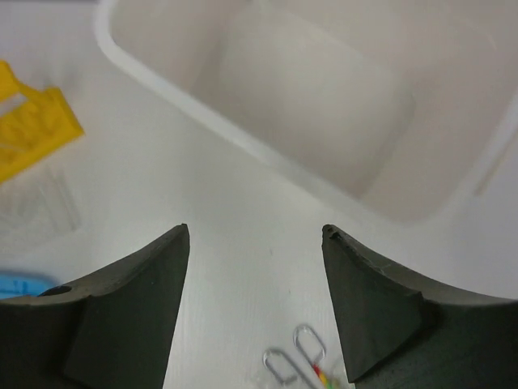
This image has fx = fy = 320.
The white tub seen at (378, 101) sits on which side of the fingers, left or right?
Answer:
Right
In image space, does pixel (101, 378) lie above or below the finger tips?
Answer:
Below
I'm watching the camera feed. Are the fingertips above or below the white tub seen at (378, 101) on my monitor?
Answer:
Below
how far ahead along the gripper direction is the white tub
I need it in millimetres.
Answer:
279 mm
